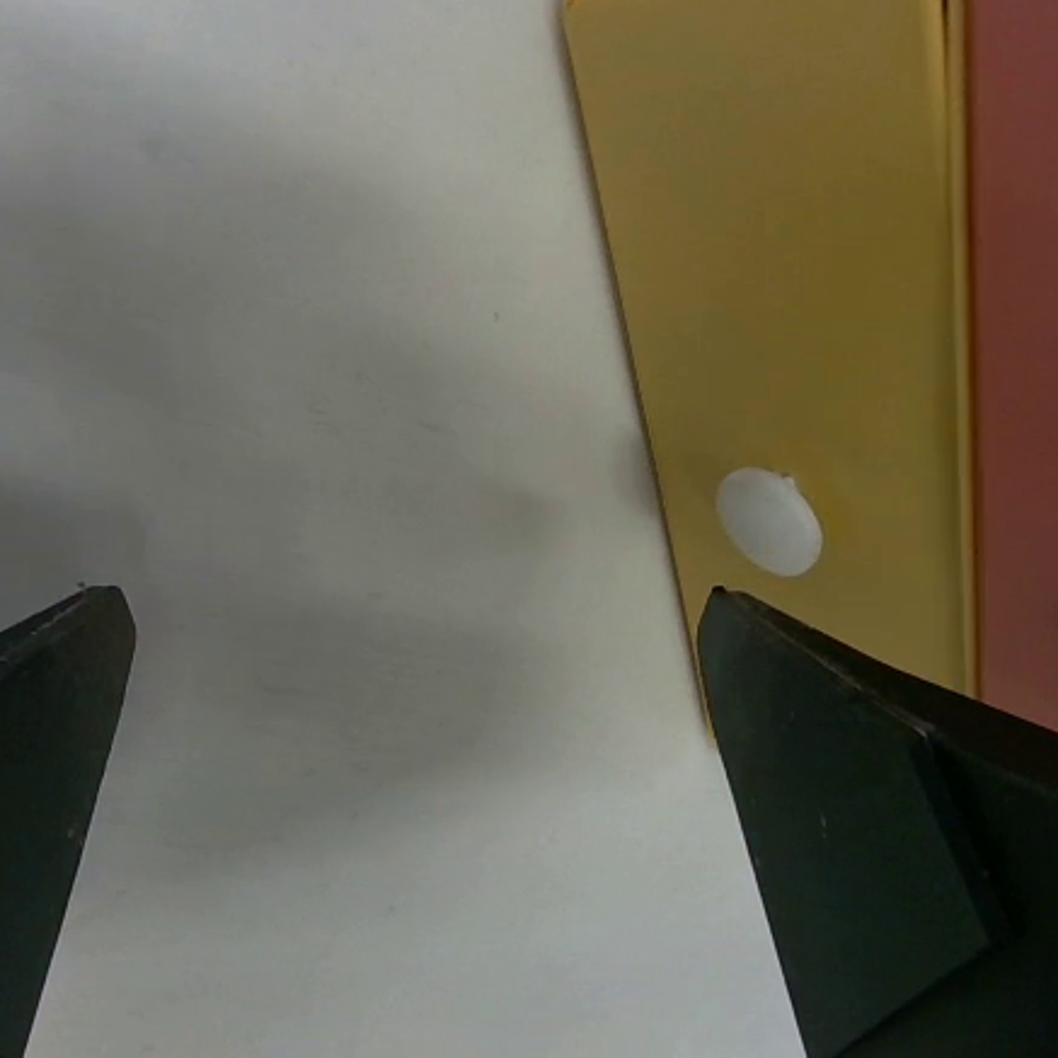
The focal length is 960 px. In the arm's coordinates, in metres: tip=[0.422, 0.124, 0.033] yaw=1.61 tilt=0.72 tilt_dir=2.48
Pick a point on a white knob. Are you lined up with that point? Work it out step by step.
White knob: at (768, 519)
Spot straight below the gripper: (330, 543)
Error right in the picture: about 0.064 m
Error up in the picture: about 0.006 m
Picture right, in the arm's axes = (cos(yaw), sin(yaw)) = (cos(1.61), sin(1.61)) = (-0.039, 0.999)
Picture up, in the arm's axes = (-sin(yaw), cos(yaw)) = (-0.999, -0.039)
Move = error right * picture right + error up * picture up = 0.064 * (-0.039, 0.999) + 0.006 * (-0.999, -0.039) = (-0.008, 0.064) m
New position = tip + move = (0.422, 0.124) + (-0.008, 0.064) = (0.414, 0.188) m
Length of the move = sqrt((-0.008)^2 + 0.064^2) = 0.064 m
Lined up (within 0.02 m)? 0.064 >= 0.02, so no
